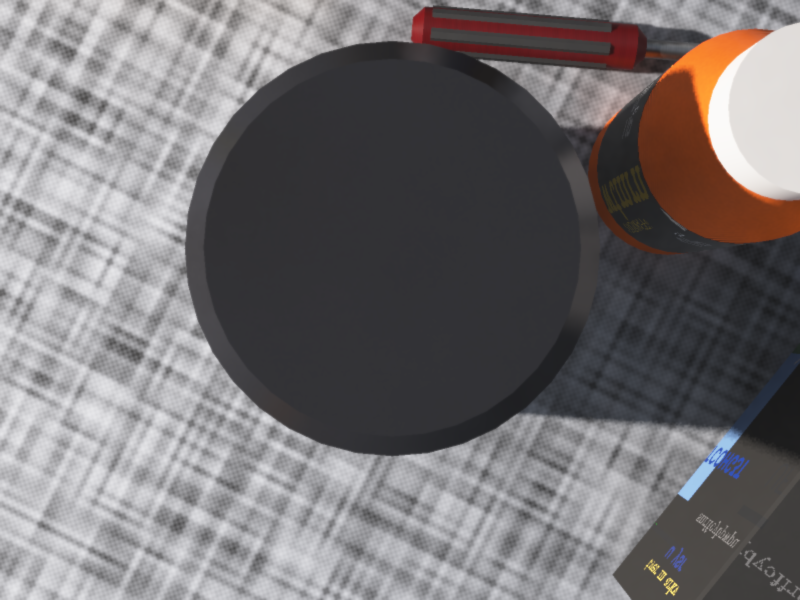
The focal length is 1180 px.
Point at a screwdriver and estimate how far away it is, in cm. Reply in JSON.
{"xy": [541, 38], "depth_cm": 30.4}
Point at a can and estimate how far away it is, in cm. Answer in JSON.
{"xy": [392, 248], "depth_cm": 20.6}
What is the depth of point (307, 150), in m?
0.206
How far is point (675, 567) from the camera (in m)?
0.279
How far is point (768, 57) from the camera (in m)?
0.204
